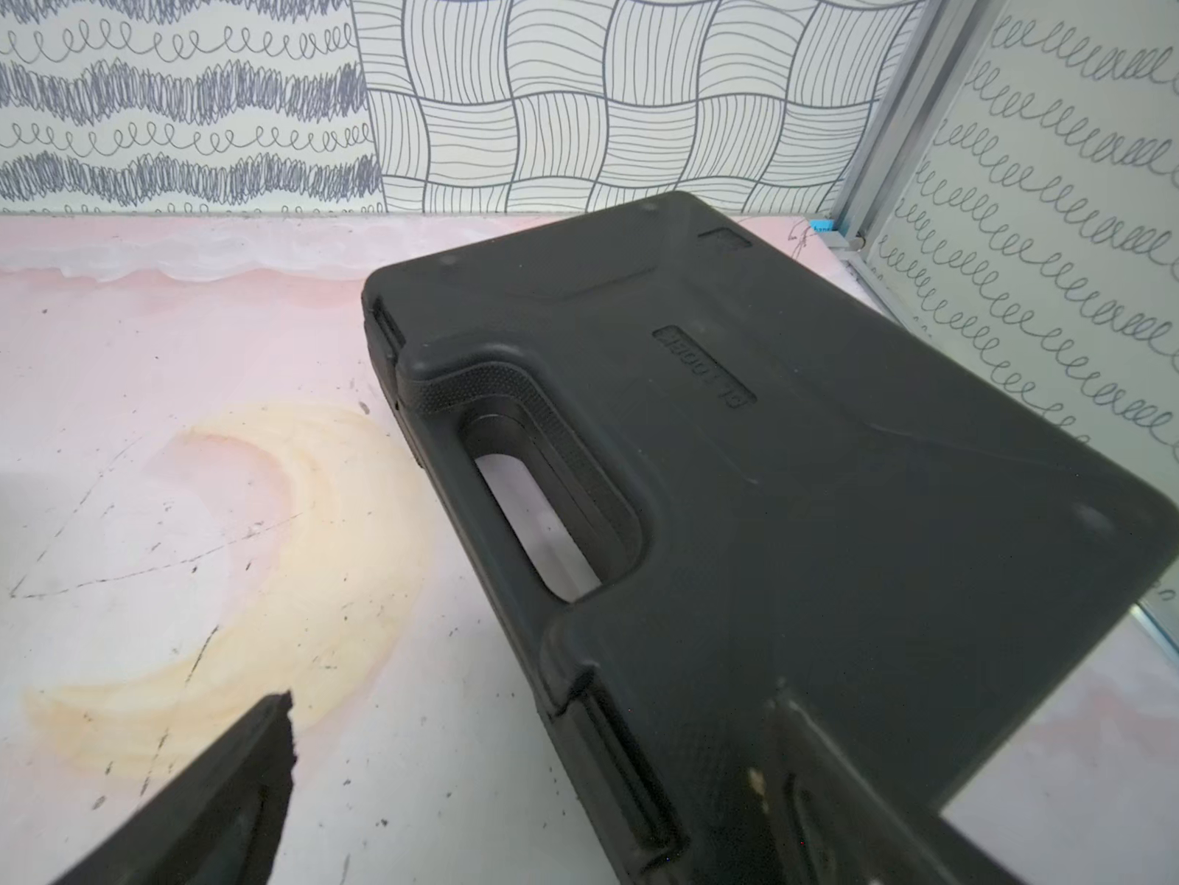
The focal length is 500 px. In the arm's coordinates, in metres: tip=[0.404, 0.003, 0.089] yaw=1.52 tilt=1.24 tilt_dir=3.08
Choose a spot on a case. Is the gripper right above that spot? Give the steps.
Case: pixel (778, 459)
Spot straight below the gripper: (513, 805)
Gap right in the image ≈ 0.079 m
Gap up in the image ≈ 0.073 m
Image right, in the arm's axes = (cos(yaw), sin(yaw)) = (cos(1.52), sin(1.52)) = (0.051, 0.999)
Image up, in the arm's axes = (-sin(yaw), cos(yaw)) = (-0.999, 0.051)
Move = gap right · image right + gap up · image up = 0.079 · (0.051, 0.999) + 0.073 · (-0.999, 0.051) = (-0.069, 0.083) m
Target = tip + move = (0.404, 0.003) + (-0.069, 0.083) = (0.335, 0.086) m
Length of the move = √((-0.069)² + 0.083²) = 0.108 m
Lined up (within 0.02 m)? 0.108 ≥ 0.02, so no
